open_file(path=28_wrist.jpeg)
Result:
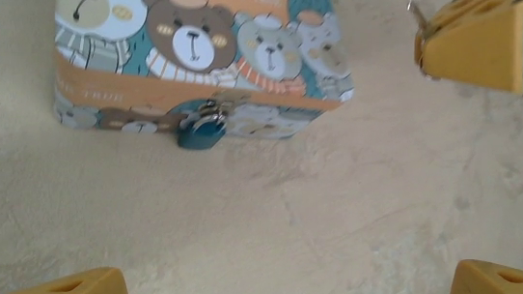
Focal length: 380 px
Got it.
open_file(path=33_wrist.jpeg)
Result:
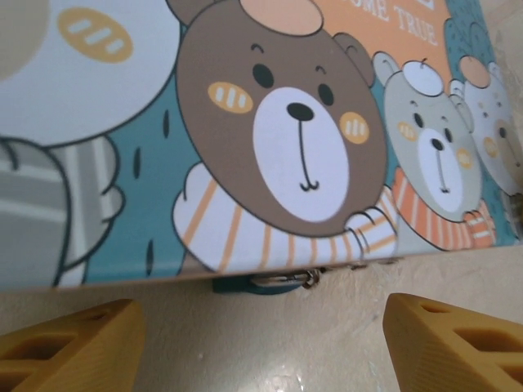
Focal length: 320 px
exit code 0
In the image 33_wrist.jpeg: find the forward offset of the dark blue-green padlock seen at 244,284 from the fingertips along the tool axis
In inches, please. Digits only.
1.2
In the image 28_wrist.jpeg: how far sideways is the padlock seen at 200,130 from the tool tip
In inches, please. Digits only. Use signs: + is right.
-2.2
